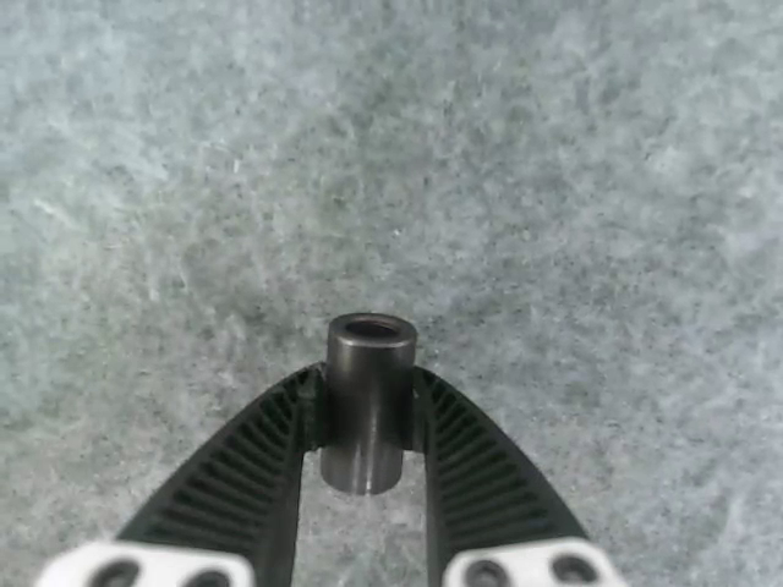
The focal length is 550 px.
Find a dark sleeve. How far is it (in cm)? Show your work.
Location: (368, 417)
Edges: (364, 494), (371, 314)
Span in the image = sqrt((371 - 364)**2 + (494 - 314)**2) = 180 px
Actual span ~ 3.8 cm
Depth = focal length * actual span / span in the image = 550 * 3.8 / 180 = 11.6 cm
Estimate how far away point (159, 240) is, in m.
0.134
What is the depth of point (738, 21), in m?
0.117
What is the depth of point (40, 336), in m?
0.141
